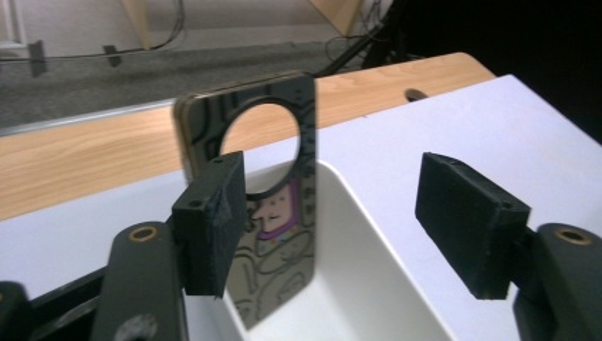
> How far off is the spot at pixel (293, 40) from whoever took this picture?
174.9 cm.
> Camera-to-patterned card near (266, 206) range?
17.4 cm.
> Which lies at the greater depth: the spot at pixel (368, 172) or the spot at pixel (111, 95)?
The spot at pixel (111, 95).
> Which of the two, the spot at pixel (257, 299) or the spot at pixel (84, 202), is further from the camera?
The spot at pixel (84, 202).
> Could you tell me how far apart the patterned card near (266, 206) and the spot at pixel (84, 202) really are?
17.6 cm.
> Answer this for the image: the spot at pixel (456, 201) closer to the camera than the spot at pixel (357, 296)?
Yes.
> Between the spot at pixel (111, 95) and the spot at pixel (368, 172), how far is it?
120.3 cm.
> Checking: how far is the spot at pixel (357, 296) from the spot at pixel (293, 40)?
174.5 cm.
